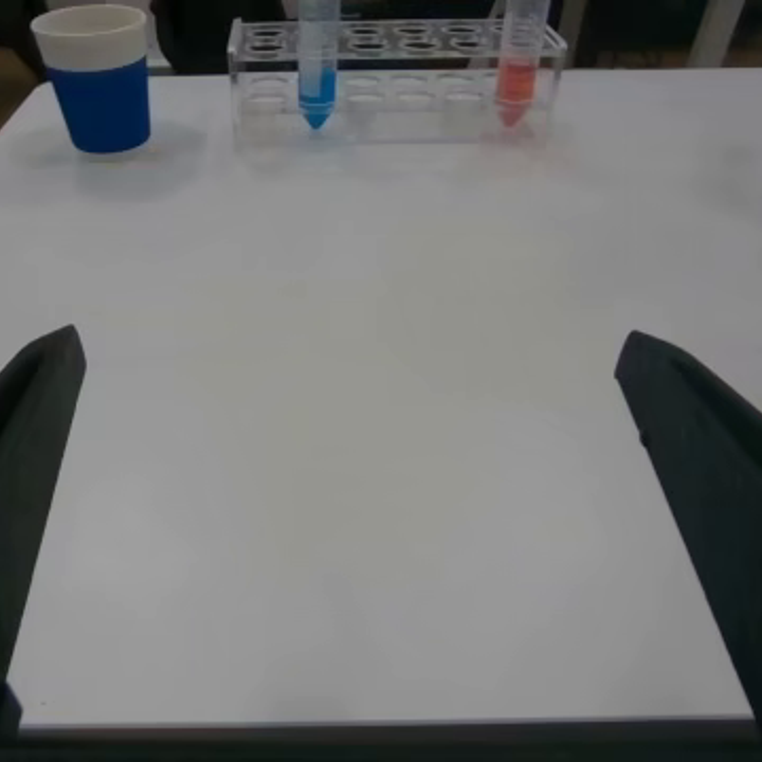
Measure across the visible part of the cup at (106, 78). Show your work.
True size ~ 6.4 cm
Edge pixels: (50, 80), (146, 78)
Apparent size = sqrt((146 - 50)**2 + (80 - 78)**2) = 96 px
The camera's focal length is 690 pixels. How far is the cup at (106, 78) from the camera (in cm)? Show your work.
Depth = focal length * true size / apparent size = 690 * 6.4 / 96 = 46.0 cm
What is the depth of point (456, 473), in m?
0.284
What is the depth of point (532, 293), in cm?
37.6
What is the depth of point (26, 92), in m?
2.651
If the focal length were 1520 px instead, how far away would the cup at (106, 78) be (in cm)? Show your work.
Depth = focal length * true size / apparent size = 1520 * 6.4 / 96 = 101.3 cm
